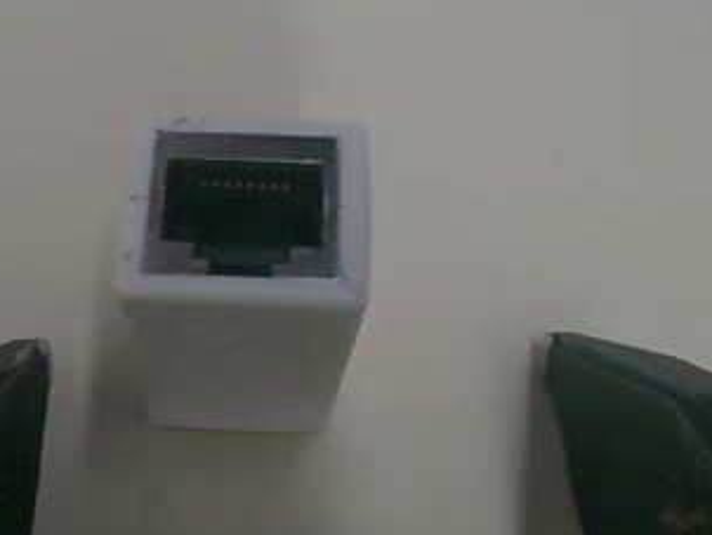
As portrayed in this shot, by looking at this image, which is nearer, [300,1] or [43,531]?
[43,531]

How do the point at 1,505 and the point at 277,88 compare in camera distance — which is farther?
the point at 277,88

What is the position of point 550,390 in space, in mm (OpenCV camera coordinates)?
(21, 13, 105)

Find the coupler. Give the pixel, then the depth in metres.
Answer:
[244,274], 0.079 metres

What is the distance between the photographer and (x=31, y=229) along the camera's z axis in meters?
0.11

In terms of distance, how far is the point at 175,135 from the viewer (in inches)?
3.23

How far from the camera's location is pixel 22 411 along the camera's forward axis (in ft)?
0.28

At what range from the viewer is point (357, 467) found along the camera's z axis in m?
0.10

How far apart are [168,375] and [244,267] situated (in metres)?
0.01

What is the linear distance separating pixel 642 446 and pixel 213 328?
0.04 metres

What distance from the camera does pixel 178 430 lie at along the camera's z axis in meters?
0.10

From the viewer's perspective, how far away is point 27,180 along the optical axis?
0.11 meters

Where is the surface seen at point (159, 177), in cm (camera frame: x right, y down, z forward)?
(-1.7, -0.8, 8.1)

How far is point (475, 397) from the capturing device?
0.346 feet

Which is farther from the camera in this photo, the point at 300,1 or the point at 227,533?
the point at 300,1

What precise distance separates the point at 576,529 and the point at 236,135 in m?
0.05

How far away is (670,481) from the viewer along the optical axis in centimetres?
7.8
